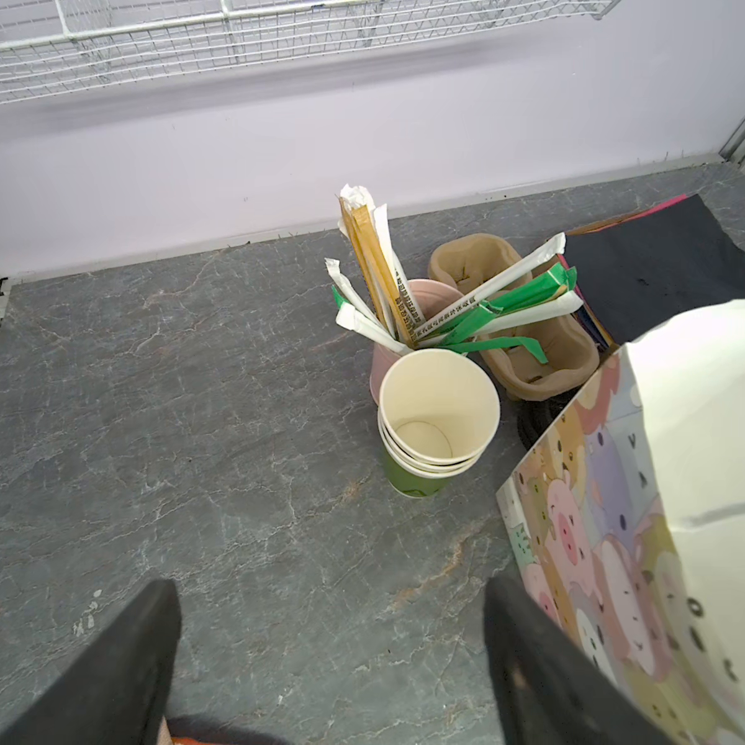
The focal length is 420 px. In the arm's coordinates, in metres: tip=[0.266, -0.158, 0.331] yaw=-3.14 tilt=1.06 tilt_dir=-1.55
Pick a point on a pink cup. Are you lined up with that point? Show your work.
Pink cup: at (433, 293)
Where the gripper would land if lowered straight down: (330, 650)
Gap right in the image: about 0.105 m
Gap up in the image: about 0.278 m
Image right, in the arm's axes = (cos(yaw), sin(yaw)) = (cos(-3.14), sin(-3.14)) = (-1.000, -0.002)
Image up, in the arm's axes = (-sin(yaw), cos(yaw)) = (0.002, -1.000)
Move = gap right * image right + gap up * image up = 0.105 * (-1.000, -0.002) + 0.278 * (0.002, -1.000) = (-0.104, -0.278) m
Target = tip + move = (0.266, -0.158) + (-0.104, -0.278) = (0.162, -0.436) m
Length of the move = sqrt((-0.104)^2 + (-0.278)^2) = 0.297 m
Lined up (within 0.02 m)? 0.297 >= 0.02, so no
